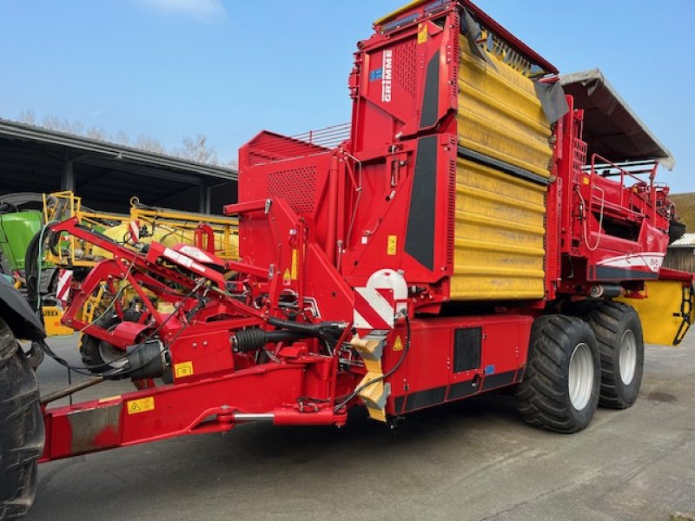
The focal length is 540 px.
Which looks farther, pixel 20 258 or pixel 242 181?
pixel 20 258

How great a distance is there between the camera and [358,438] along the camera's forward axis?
4.87 metres

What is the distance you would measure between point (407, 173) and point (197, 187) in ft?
67.3

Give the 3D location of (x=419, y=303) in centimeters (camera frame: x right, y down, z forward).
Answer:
(53, 32, 402)

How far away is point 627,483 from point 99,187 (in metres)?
23.0

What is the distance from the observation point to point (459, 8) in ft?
13.1

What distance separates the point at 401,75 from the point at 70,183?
50.6 feet

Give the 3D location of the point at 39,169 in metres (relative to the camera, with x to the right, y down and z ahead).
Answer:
(-10.91, -3.22, 19.20)

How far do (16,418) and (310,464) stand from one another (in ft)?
7.55

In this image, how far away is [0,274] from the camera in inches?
108

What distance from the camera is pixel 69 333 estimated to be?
605 cm

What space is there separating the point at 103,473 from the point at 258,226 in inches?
93.5

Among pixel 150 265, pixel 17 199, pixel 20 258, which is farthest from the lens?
pixel 17 199

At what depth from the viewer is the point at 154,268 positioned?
4.06 m

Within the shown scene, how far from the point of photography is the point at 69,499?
3488mm

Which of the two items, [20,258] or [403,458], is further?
[20,258]

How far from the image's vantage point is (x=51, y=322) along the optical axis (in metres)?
6.11

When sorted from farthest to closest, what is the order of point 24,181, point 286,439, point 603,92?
point 24,181 > point 603,92 > point 286,439

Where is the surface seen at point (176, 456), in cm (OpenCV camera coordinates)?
(-135, 155, 429)

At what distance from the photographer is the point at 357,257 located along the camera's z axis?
4.28m

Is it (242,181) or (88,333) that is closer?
(88,333)

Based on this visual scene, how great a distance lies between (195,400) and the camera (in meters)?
3.40

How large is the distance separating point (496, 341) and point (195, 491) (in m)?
2.67
